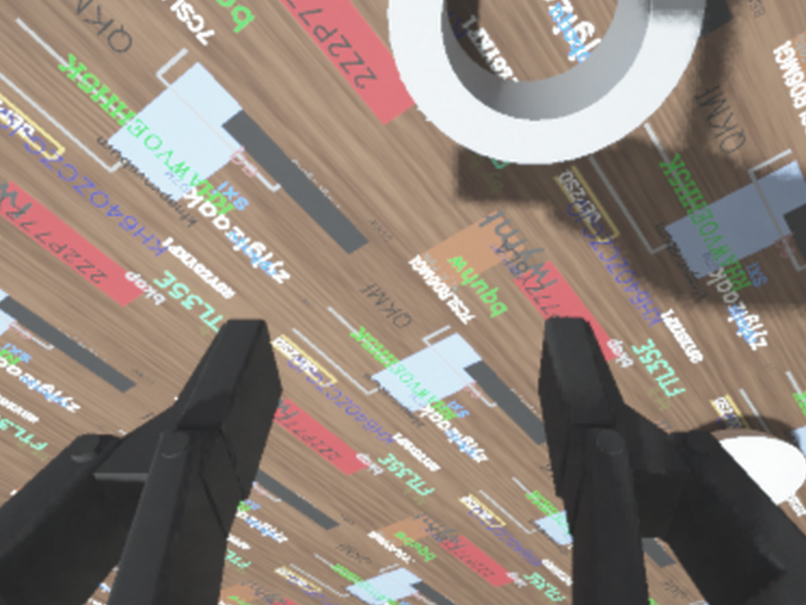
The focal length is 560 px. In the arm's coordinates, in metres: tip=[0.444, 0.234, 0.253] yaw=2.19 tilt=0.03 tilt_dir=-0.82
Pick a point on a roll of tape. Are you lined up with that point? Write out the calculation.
Roll of tape: at (629, 42)
Spot straight below the gripper: (440, 96)
Offset right in the picture ≈ 0.077 m
Offset up in the picture ≈ 0.034 m
Picture right, in the arm's axes = (cos(yaw), sin(yaw)) = (cos(2.19), sin(2.19)) = (-0.580, 0.814)
Picture up, in the arm's axes = (-sin(yaw), cos(yaw)) = (-0.814, -0.580)
Move = offset right * picture right + offset up * picture up = 0.077 * (-0.580, 0.814) + 0.034 * (-0.814, -0.580) = (-0.072, 0.043) m
Goal = tip + move = (0.444, 0.234) + (-0.072, 0.043) = (0.372, 0.277) m
Distance to move = sqrt((-0.072)^2 + 0.043^2) = 0.084 m
Lined up (within 0.02 m)? 0.084 >= 0.02, so no
